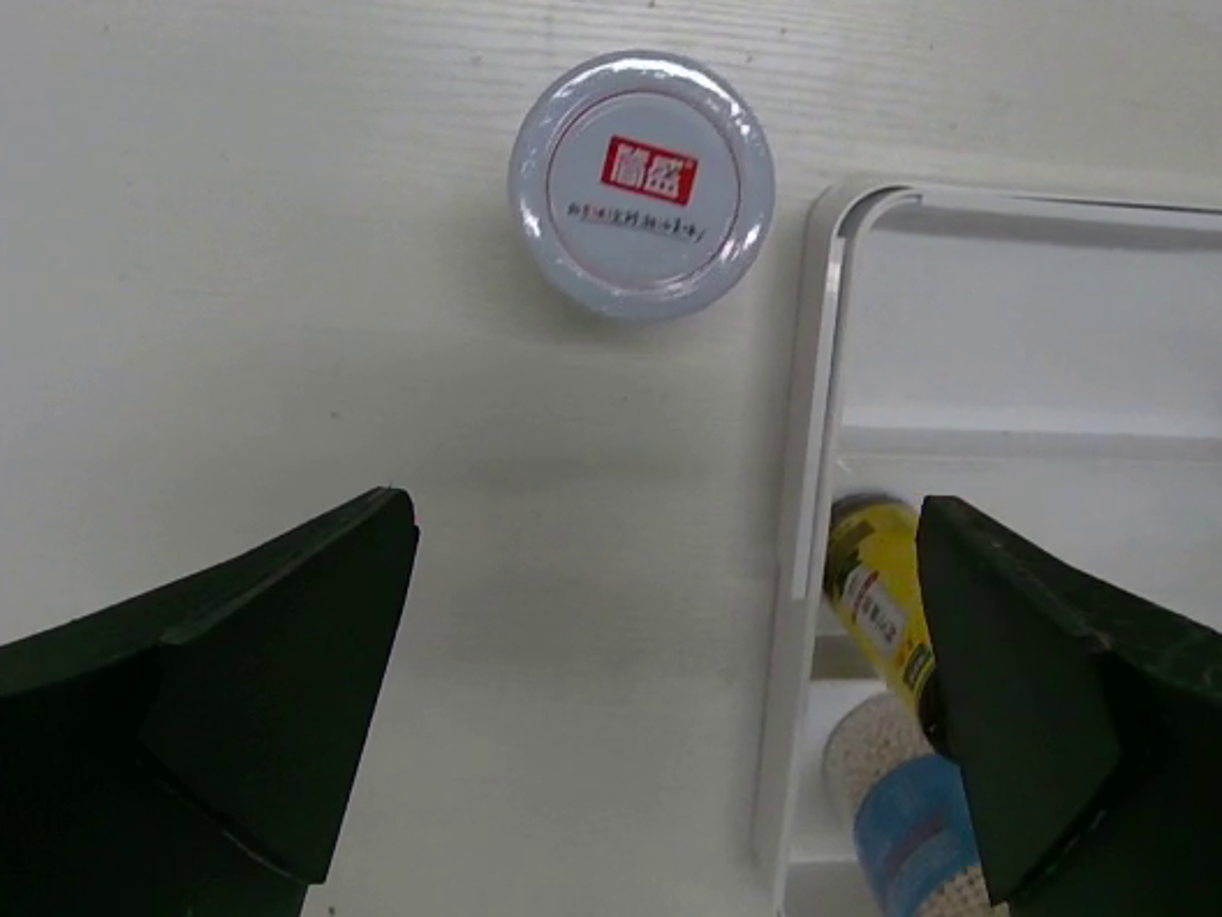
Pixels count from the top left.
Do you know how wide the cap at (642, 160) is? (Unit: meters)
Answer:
About 0.059 meters.
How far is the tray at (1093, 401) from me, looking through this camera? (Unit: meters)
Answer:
About 0.329 meters.
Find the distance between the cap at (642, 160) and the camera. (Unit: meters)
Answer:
About 0.204 meters.
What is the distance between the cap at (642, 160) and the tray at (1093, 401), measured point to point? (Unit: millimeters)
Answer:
About 207 millimeters.
